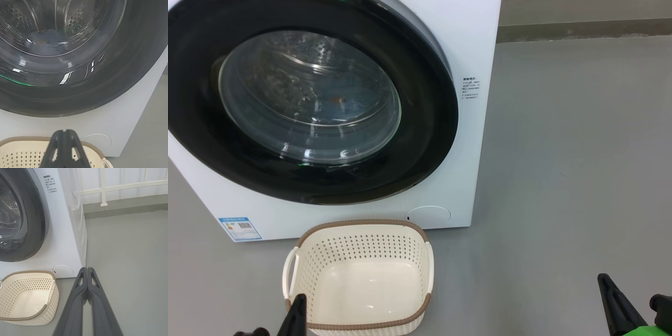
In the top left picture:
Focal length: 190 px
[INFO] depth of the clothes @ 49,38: 0.397m.
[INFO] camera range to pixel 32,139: 0.464m.
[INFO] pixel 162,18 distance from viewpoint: 0.345m.
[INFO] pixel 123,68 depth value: 0.381m.
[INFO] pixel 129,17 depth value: 0.349m.
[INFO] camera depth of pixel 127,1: 0.343m.
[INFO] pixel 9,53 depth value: 0.383m.
